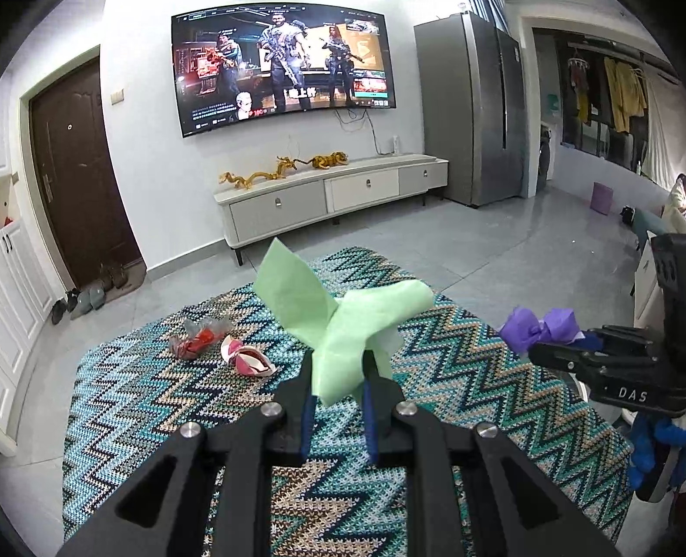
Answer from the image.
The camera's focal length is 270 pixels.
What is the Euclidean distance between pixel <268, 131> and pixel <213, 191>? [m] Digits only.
0.50
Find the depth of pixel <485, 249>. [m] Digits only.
1.43
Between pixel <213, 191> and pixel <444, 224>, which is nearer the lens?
pixel <213, 191>
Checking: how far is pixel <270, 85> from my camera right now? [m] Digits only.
1.26
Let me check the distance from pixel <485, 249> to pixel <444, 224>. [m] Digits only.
0.42
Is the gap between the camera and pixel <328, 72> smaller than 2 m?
yes
